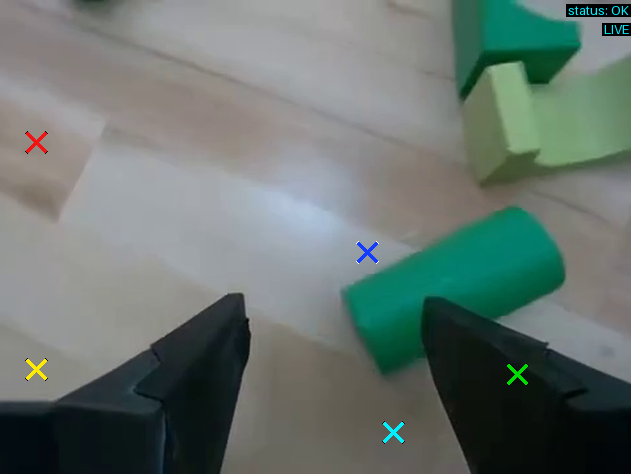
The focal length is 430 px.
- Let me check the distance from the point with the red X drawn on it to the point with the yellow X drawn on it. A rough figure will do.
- around 9 cm
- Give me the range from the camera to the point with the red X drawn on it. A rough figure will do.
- around 17 cm
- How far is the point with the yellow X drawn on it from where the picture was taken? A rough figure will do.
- around 16 cm
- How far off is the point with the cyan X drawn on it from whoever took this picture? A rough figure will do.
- around 14 cm
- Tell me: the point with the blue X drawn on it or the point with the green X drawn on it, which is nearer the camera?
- the point with the green X drawn on it
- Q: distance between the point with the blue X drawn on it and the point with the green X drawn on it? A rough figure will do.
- around 9 cm
